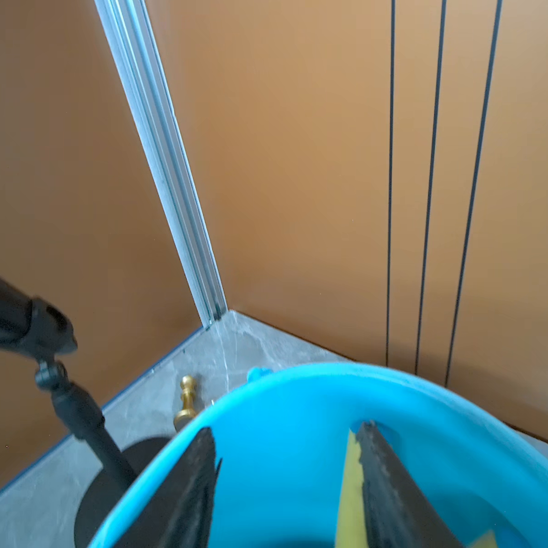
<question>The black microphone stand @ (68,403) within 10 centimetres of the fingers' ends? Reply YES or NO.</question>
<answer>NO</answer>
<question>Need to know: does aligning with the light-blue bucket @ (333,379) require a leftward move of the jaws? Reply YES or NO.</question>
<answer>NO</answer>
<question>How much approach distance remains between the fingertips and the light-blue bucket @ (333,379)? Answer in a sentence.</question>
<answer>Along where the gripper points, the separation between its tips and the light-blue bucket @ (333,379) is 3.1 inches.</answer>
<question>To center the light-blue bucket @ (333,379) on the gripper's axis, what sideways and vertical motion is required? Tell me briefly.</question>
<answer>You'd move 1.0 inches right and 2.1 inches down.</answer>
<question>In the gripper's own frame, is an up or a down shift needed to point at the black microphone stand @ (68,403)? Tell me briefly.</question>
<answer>It's down.</answer>
